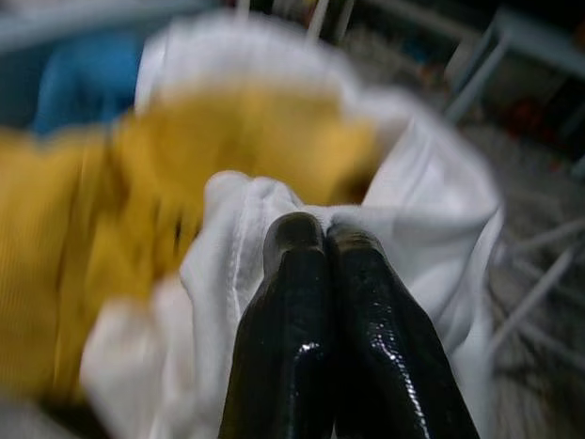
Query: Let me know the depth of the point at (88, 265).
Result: 17.3 centimetres
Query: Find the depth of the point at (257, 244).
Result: 10.1 centimetres
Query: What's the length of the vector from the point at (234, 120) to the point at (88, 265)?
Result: 9.5 centimetres
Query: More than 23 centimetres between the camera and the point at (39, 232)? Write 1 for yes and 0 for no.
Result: 0
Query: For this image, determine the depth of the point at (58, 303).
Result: 16.0 centimetres
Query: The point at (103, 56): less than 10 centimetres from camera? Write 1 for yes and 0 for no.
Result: 0
